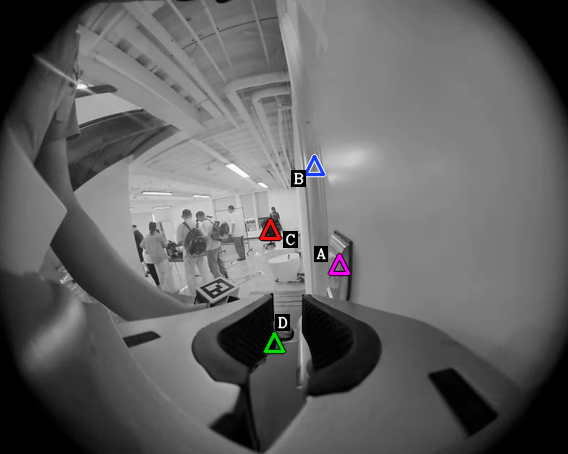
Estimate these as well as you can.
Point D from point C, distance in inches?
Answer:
175.5 in
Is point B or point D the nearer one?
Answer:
point D
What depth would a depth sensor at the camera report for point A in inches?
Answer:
6.3 in
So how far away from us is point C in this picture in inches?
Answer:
181.3 in
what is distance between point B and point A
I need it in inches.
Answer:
8.5 in
